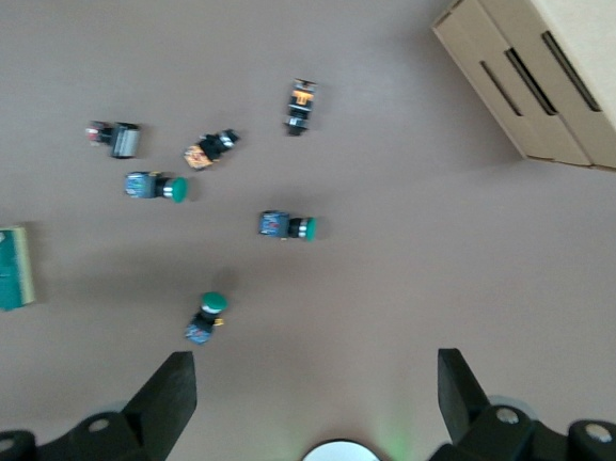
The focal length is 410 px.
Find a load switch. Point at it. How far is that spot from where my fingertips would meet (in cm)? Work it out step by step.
Where the fingertips would meet: at (316, 356), depth ~ 16.4 cm
Load switch: at (13, 267), depth ~ 60.6 cm
Ahead = object depth - fingertip depth = 60.6 - 16.4 = 44.2 cm
Right of the fingertips ~ -47.9 cm
Down from the fingertips ~ 3.0 cm
Distance = sqrt(ahead**2 + right**2 + down**2) = sqrt(44.2**2 + (-47.9)**2 + 3.0**2) = 65.2 cm
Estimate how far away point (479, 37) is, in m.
0.479
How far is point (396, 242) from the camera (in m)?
0.646
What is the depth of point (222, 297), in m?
0.639
